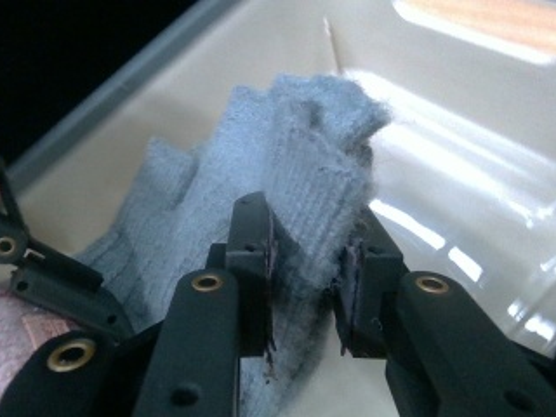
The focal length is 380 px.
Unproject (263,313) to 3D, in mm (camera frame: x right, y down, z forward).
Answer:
(-3, 21, 77)

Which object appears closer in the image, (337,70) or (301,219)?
(301,219)

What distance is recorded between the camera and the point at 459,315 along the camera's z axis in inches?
2.46

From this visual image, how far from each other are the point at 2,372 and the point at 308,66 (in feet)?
0.74

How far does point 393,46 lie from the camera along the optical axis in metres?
0.21

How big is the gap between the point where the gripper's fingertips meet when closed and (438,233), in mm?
105

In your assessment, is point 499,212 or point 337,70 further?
point 337,70

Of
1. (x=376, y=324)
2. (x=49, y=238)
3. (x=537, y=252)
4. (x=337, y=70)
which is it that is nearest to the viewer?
(x=376, y=324)

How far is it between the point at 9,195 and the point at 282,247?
80mm

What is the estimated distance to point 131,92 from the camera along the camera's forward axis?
183mm

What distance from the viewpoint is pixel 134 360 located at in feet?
0.20

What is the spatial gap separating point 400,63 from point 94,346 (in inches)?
8.37

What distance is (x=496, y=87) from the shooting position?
0.18 meters

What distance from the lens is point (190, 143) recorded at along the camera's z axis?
22.1cm

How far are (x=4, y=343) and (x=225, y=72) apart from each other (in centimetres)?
17.0

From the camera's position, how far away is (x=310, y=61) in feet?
0.80

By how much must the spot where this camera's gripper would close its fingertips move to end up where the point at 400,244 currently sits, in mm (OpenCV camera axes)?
(57, 11, 77)

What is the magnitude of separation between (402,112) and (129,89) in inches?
5.96

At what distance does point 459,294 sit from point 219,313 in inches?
1.67

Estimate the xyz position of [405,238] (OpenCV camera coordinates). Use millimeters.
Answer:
(63, 15, 190)

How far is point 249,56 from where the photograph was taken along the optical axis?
0.699 ft

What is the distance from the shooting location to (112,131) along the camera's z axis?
0.19m

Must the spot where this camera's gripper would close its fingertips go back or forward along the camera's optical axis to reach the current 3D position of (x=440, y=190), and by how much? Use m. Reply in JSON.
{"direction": "forward", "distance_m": 0.083}

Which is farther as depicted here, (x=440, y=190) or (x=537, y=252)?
(x=440, y=190)

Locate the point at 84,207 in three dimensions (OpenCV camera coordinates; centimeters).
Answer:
(-10.4, 0.0, 19.8)

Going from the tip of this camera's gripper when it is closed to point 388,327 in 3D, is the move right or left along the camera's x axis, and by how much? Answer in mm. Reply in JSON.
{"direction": "right", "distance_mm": 18}

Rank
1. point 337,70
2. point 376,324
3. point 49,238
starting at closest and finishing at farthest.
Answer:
1. point 376,324
2. point 49,238
3. point 337,70
